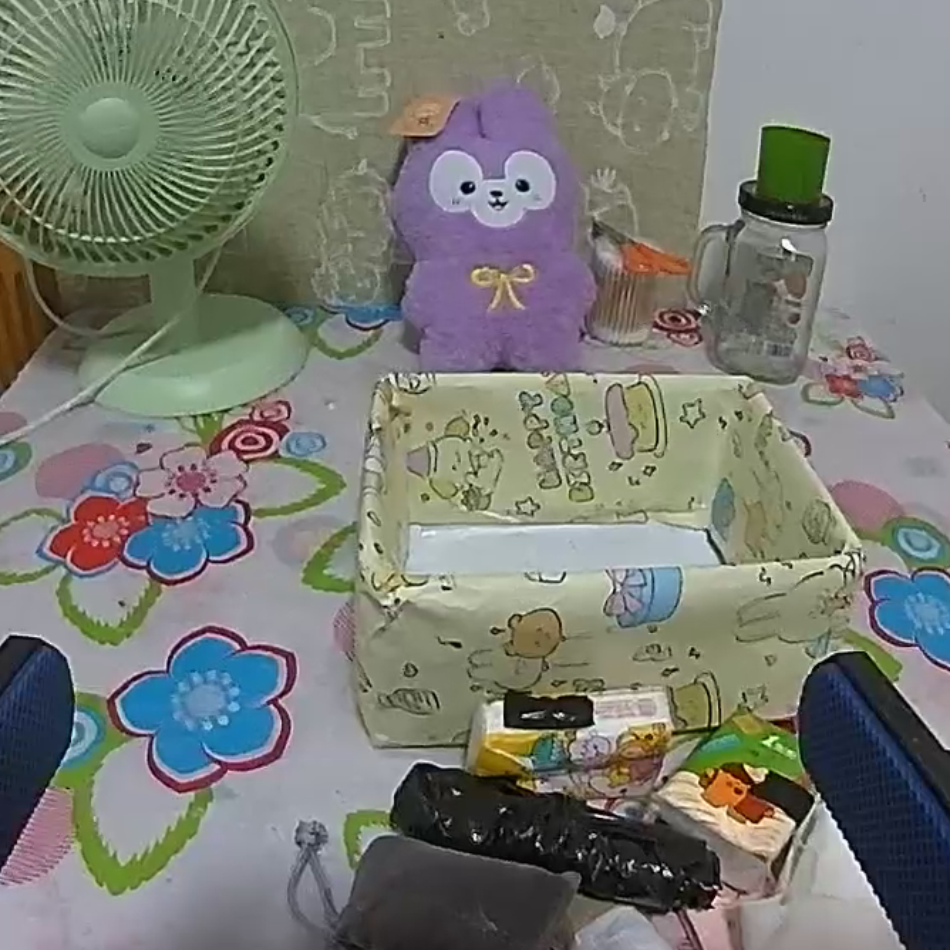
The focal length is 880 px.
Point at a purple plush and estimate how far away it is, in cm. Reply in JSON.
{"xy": [494, 241], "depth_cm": 60.5}
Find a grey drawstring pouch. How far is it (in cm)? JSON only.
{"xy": [451, 916], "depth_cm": 23.6}
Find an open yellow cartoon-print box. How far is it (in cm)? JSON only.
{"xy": [600, 539], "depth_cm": 45.6}
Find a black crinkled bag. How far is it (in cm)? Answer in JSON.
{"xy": [551, 838], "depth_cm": 26.9}
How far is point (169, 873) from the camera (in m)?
0.289
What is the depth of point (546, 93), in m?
0.668
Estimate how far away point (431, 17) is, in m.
0.636
